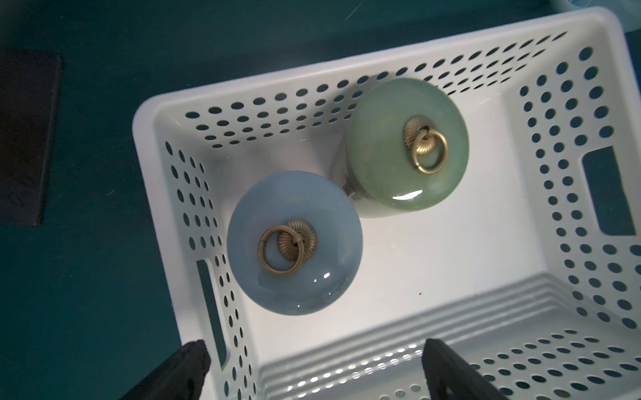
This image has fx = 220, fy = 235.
To end up at the white perforated basket at <517, 284>, should the green lid at <388, 175> be nudged left or right?

right

Is the green lid at <388, 175> under 6 inches across?

yes

In the wrist camera image, which vertical direction is the white perforated basket at <517, 284> from the green lid at <388, 175>? Reply with down or up.

down

The green lid at <388, 175> is where the white perforated basket at <517, 284> needs to go. Does it have to move closer to the camera or farther from the camera?

closer

